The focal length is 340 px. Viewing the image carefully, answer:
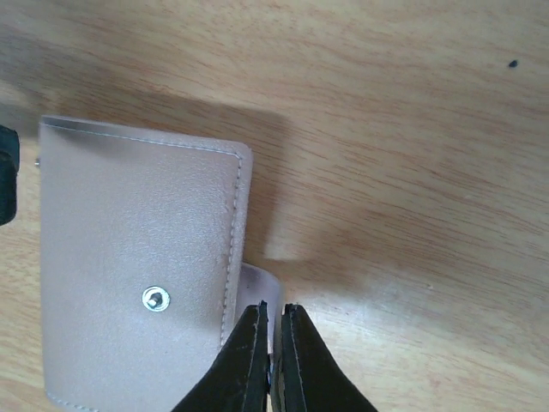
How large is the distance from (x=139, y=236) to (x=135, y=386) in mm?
55

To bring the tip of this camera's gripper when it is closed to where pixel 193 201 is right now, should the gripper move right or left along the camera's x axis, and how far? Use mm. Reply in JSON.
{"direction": "left", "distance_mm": 23}

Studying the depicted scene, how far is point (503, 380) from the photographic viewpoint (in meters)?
0.113

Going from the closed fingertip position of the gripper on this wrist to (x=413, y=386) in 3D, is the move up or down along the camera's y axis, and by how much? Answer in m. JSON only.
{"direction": "down", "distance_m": 0.032}

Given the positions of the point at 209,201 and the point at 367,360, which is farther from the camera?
the point at 367,360

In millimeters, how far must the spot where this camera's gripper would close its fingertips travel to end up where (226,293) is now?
18

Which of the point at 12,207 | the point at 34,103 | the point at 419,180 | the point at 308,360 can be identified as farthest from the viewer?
the point at 34,103

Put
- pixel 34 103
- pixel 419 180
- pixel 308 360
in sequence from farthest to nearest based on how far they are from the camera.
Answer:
pixel 34 103 > pixel 419 180 > pixel 308 360

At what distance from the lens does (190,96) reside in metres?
0.113

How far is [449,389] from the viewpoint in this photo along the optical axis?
0.118 metres

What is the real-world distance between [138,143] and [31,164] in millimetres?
66

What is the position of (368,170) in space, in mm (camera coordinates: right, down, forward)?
(31, -11, 107)

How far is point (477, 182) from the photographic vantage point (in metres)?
0.102

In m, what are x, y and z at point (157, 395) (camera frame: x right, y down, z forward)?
(-0.039, 0.066, 0.115)

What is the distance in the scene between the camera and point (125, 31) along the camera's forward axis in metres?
0.113

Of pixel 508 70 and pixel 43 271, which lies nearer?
pixel 508 70

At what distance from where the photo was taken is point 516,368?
0.366ft

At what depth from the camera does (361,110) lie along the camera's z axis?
104 mm

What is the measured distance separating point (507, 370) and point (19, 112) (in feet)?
0.652

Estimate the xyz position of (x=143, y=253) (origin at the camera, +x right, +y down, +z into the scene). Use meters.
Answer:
(-0.040, 0.015, 0.104)

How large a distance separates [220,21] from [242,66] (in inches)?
0.62

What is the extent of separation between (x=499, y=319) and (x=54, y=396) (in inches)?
6.29

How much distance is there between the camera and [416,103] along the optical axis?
0.330 ft

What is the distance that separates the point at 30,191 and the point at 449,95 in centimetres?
15.7

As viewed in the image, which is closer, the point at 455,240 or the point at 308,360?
the point at 308,360

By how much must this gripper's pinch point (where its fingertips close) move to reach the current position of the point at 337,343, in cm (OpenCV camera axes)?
(2.3, 1.7, 2.7)

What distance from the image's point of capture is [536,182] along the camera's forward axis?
0.099 m
